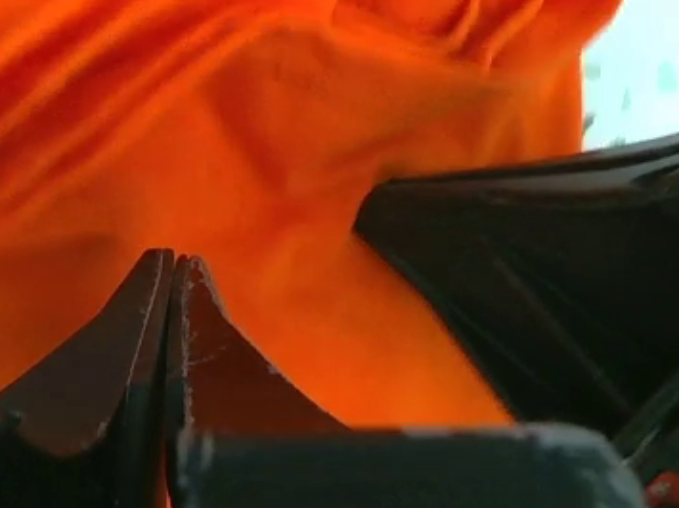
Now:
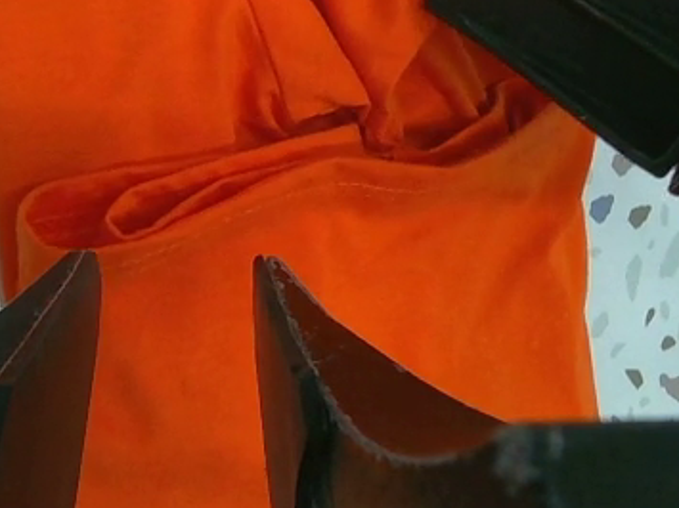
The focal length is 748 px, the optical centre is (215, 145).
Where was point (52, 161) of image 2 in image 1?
out of view
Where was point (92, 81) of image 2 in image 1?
out of view
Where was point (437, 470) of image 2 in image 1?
on the gripper
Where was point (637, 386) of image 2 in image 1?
out of view
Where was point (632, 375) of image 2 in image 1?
out of view
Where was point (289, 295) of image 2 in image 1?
on the gripper
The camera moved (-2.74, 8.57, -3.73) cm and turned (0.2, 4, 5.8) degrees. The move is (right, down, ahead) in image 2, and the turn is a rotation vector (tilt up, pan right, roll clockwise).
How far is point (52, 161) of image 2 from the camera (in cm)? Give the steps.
In image 1: out of view, so can't triangulate
Estimated depth ≈ 19.8 cm
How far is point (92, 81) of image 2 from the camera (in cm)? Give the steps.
In image 1: out of view, so can't triangulate
Estimated depth ≈ 20.0 cm
